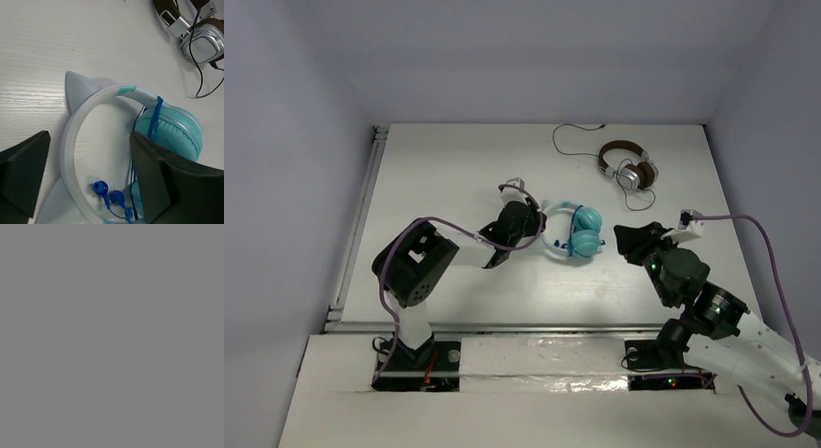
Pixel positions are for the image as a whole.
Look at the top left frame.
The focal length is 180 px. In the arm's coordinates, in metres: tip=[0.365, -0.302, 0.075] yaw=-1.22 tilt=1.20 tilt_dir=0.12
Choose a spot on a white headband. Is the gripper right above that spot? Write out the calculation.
White headband: at (67, 154)
Spot straight below the gripper: (61, 141)
Error right in the picture ≈ 0.008 m
Error up in the picture ≈ -0.014 m
Picture right, in the arm's axes = (cos(yaw), sin(yaw)) = (cos(-1.22), sin(-1.22)) = (0.344, -0.939)
Picture up, in the arm's axes = (-sin(yaw), cos(yaw)) = (0.939, 0.344)
Move = error right × picture right + error up × picture up = 0.008 × (0.344, -0.939) + (-0.014) × (0.939, 0.344) = (-0.010, -0.012) m
New position = tip + move = (0.365, -0.302) + (-0.010, -0.012) = (0.355, -0.314) m
Length of the move = √((-0.010)² + (-0.012)²) = 0.016 m
Lined up (within 0.02 m)? 0.016 < 0.02, so yes
